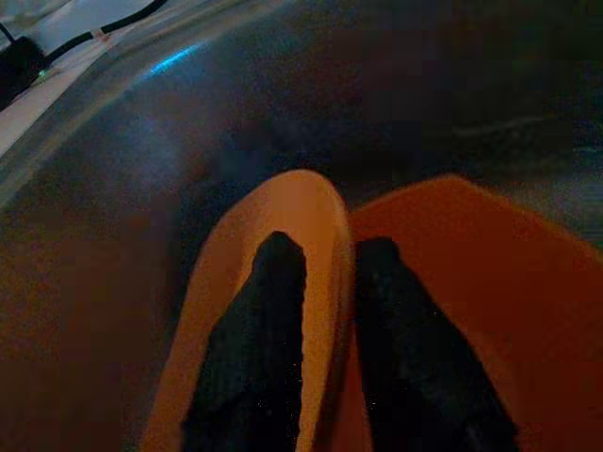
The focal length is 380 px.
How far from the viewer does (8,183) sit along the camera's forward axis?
21.8 cm

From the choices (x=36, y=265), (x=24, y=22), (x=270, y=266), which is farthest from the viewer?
(x=24, y=22)

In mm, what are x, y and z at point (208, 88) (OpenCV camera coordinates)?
(-61, -90, 251)

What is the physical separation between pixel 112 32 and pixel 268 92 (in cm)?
18.7

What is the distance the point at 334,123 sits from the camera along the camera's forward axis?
262mm

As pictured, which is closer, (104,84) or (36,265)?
(36,265)

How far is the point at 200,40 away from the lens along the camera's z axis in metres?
0.24

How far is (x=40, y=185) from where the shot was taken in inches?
8.90

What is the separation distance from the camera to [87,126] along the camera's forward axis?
24.3cm

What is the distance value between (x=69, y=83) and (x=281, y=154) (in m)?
0.19

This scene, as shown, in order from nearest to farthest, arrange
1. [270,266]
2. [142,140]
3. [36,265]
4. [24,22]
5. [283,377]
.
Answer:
[283,377] → [270,266] → [36,265] → [142,140] → [24,22]

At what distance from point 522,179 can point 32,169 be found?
310 millimetres

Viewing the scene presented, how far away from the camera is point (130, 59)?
27.0cm

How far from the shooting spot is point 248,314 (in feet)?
0.22

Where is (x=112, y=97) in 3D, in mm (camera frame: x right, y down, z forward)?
(-125, -84, 250)

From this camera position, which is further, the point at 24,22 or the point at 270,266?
the point at 24,22

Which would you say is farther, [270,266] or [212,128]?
[212,128]

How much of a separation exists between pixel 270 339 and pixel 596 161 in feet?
0.86

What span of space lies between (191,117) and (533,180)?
234 mm

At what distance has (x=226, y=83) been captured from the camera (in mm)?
249

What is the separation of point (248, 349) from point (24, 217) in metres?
0.22

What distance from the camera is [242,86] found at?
25.0 cm

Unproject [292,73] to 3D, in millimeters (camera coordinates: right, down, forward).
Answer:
(-5, -95, 240)
